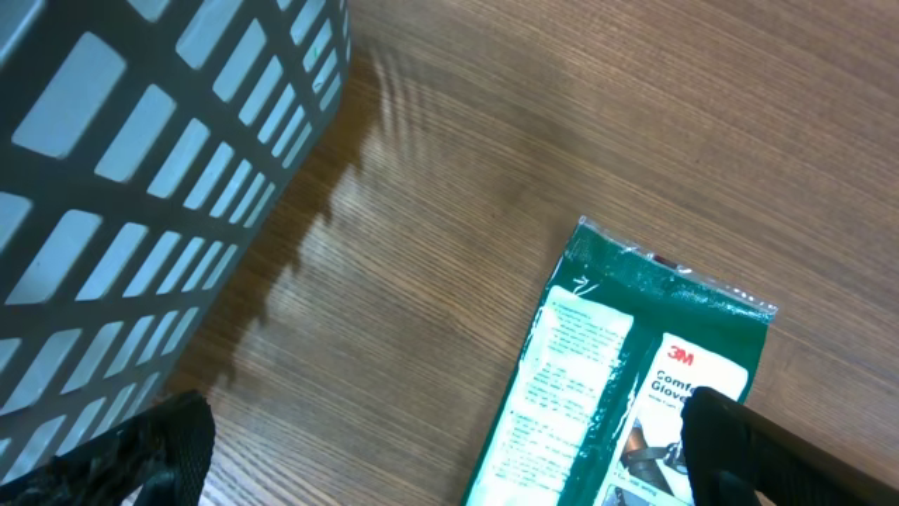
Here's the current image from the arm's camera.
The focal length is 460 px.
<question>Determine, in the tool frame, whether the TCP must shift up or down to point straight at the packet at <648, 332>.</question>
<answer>down</answer>
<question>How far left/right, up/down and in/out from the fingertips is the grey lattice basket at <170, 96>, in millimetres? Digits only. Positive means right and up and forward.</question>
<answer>(-75, +57, +57)</answer>
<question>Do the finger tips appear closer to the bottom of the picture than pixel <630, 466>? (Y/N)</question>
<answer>N</answer>
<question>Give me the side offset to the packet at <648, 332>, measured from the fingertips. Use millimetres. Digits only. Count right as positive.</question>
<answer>+116</answer>
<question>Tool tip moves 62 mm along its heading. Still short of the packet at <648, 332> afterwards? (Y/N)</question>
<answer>Y</answer>
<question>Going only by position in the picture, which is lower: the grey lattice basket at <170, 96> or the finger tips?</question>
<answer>the finger tips</answer>
